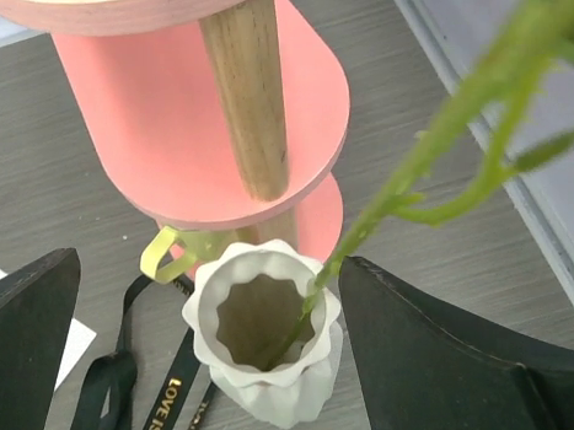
- the black ribbon forward separation from fingertips along the gripper's axis: 86 millimeters
- gripper lateral delta to the vase: 17 millimeters right
- the black ribbon L/R of the gripper: Left
